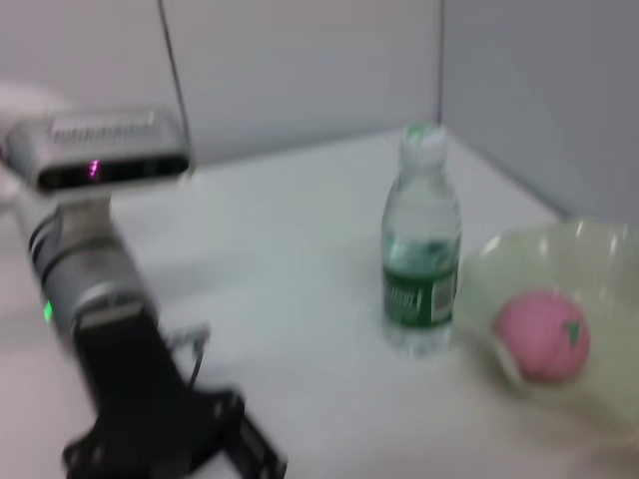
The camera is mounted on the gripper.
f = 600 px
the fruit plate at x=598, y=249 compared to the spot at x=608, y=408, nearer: spot at x=608, y=408
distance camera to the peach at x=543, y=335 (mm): 433
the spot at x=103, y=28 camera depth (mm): 732
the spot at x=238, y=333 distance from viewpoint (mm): 538
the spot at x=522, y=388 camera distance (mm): 423
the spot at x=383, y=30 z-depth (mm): 813
